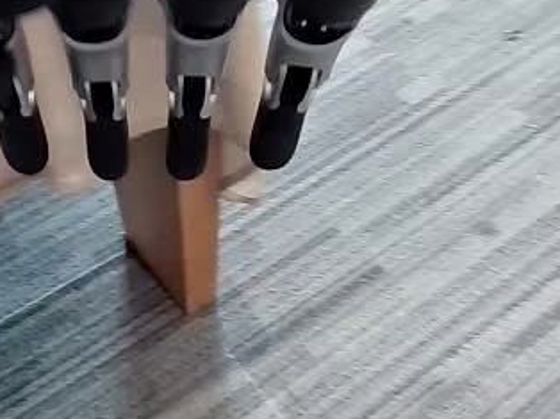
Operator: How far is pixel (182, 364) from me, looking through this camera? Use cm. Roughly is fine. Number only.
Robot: 60
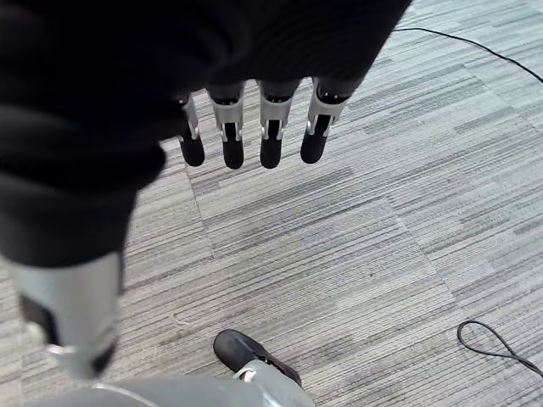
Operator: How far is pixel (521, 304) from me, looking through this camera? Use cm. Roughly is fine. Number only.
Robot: 55
